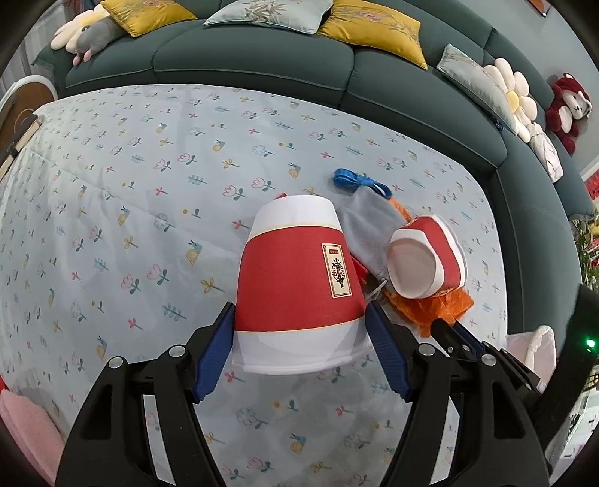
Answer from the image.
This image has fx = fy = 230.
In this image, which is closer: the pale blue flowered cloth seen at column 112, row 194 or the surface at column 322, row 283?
surface at column 322, row 283
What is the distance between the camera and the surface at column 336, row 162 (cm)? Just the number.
26.3
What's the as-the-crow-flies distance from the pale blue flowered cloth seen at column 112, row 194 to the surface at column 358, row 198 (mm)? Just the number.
271
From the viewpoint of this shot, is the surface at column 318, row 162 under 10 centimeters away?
Nope
